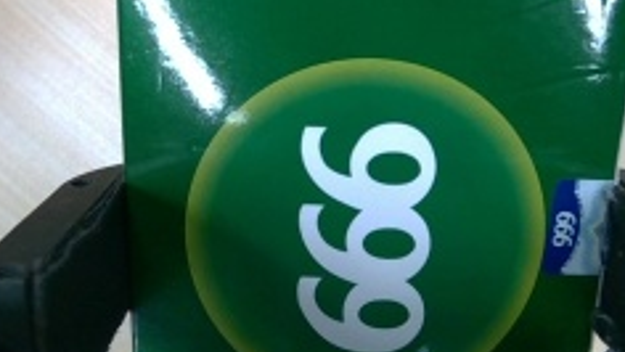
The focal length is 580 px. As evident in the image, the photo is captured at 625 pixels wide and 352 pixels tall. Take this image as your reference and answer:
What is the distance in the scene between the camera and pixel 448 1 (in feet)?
0.255

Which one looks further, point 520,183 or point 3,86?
point 3,86

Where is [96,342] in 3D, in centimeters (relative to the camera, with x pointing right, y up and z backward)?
(-3.0, -2.3, -8.0)

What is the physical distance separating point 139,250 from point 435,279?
0.152ft

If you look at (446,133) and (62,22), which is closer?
(446,133)

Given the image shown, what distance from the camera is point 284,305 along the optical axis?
0.091 m

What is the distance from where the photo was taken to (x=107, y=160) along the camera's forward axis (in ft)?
0.769

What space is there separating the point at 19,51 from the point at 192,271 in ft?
0.583

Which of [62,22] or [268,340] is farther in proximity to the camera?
[62,22]

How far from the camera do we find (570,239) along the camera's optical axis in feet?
0.279

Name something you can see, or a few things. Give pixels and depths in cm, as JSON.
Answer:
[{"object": "green box", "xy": [369, 199], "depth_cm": 8.6}]

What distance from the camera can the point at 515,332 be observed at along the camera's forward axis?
8.9 centimetres

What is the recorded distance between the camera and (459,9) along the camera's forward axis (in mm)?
78

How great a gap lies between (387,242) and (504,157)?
0.021 metres

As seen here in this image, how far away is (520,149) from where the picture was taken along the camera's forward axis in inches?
3.24

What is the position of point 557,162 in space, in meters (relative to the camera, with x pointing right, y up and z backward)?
(0.035, 0.002, -0.082)

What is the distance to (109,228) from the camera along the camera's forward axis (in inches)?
3.29
